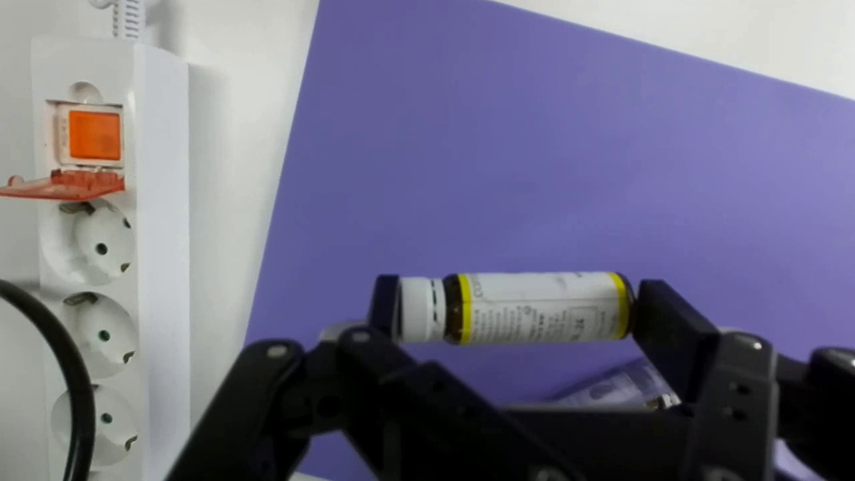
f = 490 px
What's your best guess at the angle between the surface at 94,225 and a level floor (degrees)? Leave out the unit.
2
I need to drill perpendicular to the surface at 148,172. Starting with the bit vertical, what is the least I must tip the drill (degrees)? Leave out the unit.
86
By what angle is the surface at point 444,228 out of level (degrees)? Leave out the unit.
0
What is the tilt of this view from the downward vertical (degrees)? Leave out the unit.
7
